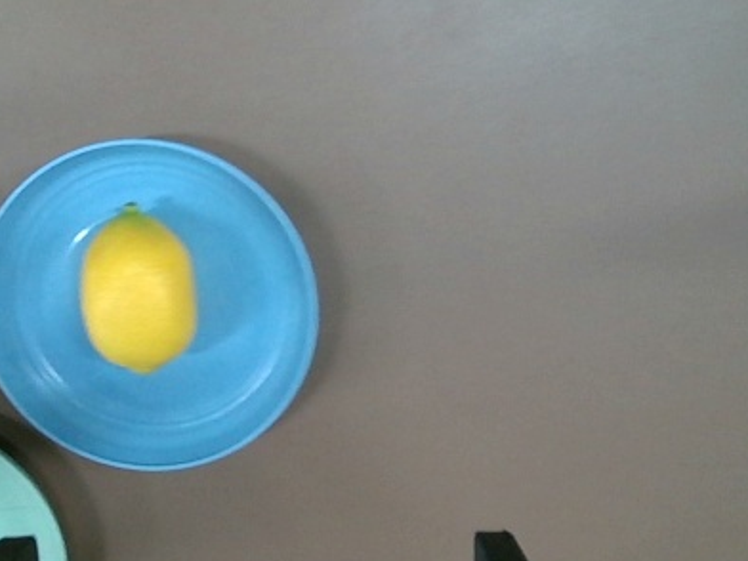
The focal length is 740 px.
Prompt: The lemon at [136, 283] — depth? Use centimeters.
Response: Somewhere near 38.2 cm.

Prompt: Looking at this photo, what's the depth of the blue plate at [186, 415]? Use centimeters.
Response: 45.4 cm from the camera.

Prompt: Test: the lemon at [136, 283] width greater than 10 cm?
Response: no

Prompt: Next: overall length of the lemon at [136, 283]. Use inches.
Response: It measures roughly 3.5 in.

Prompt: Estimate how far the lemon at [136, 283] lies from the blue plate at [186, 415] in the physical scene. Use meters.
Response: Around 0.110 m, point to point.

